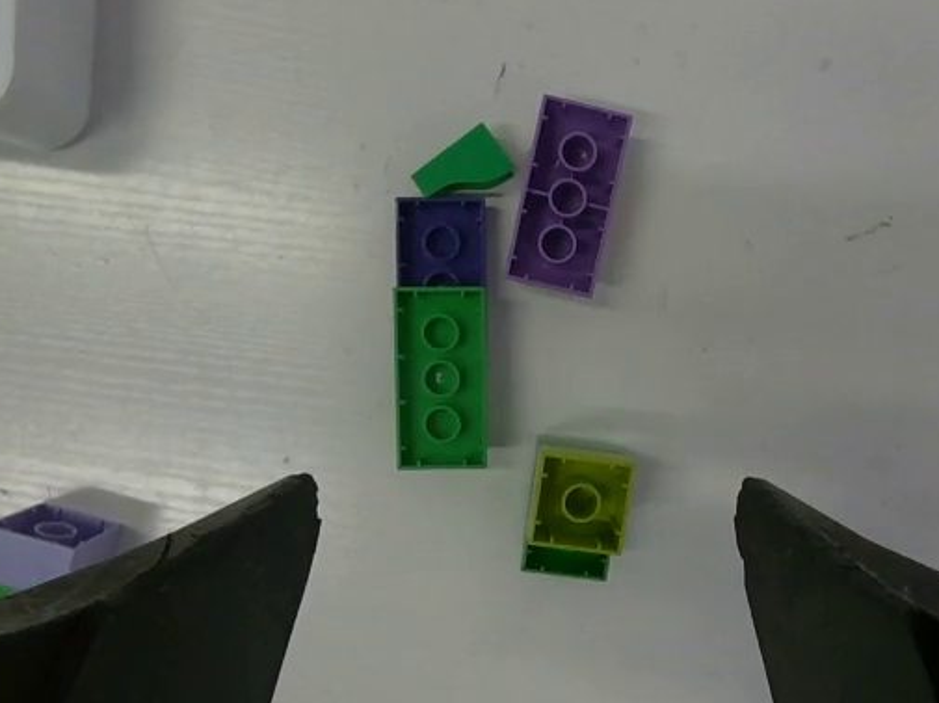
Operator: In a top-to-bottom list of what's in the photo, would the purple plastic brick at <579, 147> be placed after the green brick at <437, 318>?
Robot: no
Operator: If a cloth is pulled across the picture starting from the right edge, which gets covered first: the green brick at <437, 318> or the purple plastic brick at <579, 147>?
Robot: the purple plastic brick
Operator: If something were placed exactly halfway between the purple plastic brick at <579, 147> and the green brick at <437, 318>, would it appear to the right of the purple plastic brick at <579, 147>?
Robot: no
